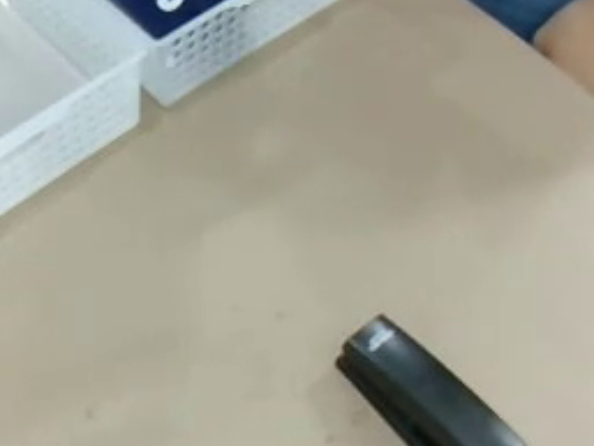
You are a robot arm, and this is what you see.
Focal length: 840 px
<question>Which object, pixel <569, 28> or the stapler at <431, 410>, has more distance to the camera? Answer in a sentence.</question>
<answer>Comparing pixel <569, 28> with the stapler at <431, 410>, the object at greater depth is pixel <569, 28>.</answer>
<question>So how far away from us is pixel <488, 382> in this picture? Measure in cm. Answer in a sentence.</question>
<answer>The estimated depth of pixel <488, 382> from the camera is 48.0 centimetres.</answer>
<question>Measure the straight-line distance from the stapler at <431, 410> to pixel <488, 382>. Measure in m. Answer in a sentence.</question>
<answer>The Euclidean distance from the stapler at <431, 410> to pixel <488, 382> measures 0.073 metres.</answer>
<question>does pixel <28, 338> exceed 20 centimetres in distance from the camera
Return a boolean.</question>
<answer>True</answer>
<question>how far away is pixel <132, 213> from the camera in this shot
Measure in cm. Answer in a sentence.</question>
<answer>The z-distance from the camera to pixel <132, 213> is 52.3 centimetres.</answer>
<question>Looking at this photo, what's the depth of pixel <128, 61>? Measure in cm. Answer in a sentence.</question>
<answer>Pixel <128, 61> sits 49.6 centimetres from the camera.</answer>
